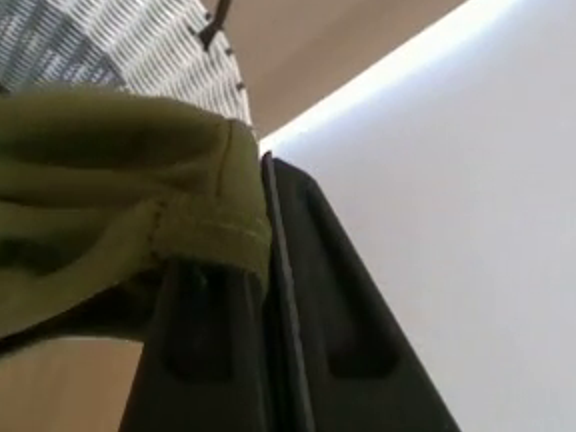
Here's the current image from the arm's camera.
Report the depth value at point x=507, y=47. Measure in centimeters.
The camera is 88.9 centimeters from point x=507, y=47.

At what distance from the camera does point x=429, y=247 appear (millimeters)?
I'd estimate 914 millimeters.

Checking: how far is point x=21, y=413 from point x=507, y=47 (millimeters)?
Looks like 777 millimeters.

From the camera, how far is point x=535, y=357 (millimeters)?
About 813 millimeters.

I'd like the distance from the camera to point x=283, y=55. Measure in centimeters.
The depth is 106.4 centimeters.

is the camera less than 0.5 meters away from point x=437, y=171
No.

